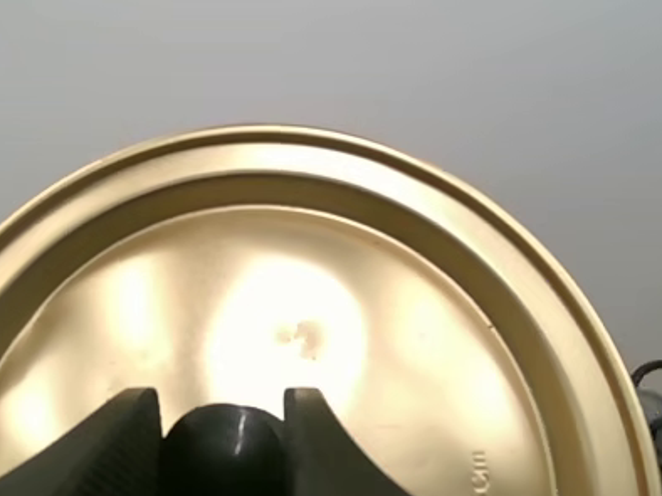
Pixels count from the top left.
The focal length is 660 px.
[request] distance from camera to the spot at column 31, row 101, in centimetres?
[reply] About 56.2cm
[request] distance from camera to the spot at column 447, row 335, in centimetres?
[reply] About 15.0cm
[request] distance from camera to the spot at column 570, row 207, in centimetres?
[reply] About 57.4cm
